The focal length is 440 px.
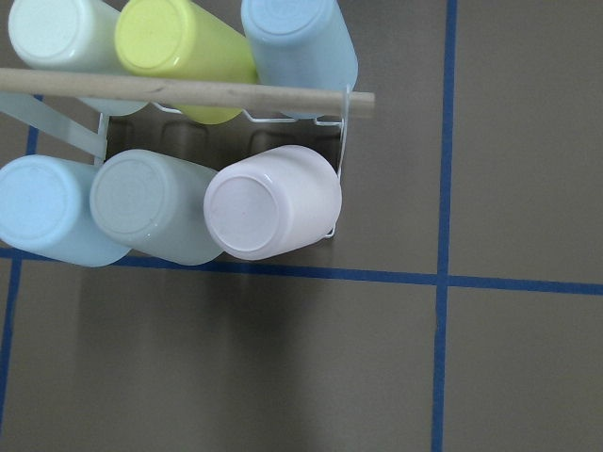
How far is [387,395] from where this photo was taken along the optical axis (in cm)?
38.9

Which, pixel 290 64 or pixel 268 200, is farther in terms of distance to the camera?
pixel 290 64

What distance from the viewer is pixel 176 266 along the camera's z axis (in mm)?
406

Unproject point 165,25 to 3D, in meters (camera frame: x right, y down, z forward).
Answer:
(-0.083, -0.120, 0.262)

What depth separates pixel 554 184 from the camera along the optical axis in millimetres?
402

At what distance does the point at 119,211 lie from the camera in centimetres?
25.2

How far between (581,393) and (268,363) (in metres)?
0.278

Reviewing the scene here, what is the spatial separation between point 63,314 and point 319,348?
9.48 inches

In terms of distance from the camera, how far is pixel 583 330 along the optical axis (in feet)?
1.273

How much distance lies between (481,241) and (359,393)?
177 mm

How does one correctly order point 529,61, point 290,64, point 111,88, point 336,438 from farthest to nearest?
point 529,61 → point 336,438 → point 290,64 → point 111,88

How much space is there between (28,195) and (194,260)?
10.9 centimetres

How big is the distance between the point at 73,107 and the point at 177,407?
0.303 meters

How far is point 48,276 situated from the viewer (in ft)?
1.347

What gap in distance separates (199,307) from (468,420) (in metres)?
0.261

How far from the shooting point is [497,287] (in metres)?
0.394

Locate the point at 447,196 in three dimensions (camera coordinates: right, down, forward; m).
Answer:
(0.134, -0.026, 0.404)

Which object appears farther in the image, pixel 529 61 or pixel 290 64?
pixel 529 61

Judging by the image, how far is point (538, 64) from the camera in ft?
1.359

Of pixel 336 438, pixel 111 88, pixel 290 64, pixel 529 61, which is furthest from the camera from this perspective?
pixel 529 61

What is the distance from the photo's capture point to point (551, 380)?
38.5cm

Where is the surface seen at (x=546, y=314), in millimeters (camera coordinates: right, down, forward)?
(219, 80, 391)

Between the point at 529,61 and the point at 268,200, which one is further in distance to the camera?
the point at 529,61
